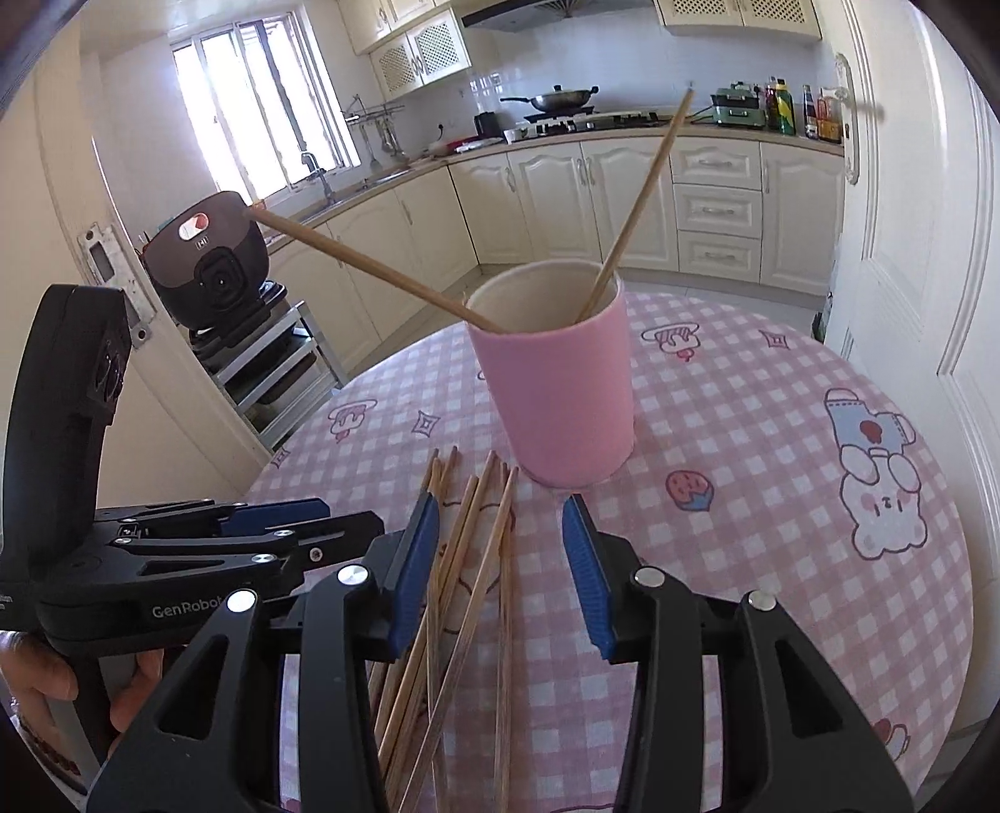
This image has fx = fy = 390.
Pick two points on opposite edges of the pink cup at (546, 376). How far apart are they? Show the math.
Physical span ≈ 7.1 cm
Endpoints: (488, 386), (630, 363)
Span in pixels = sqrt((630 - 488)^2 + (386 - 363)^2) = 144 px
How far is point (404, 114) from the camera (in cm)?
203.4
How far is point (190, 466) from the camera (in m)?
0.31
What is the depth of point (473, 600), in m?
0.18
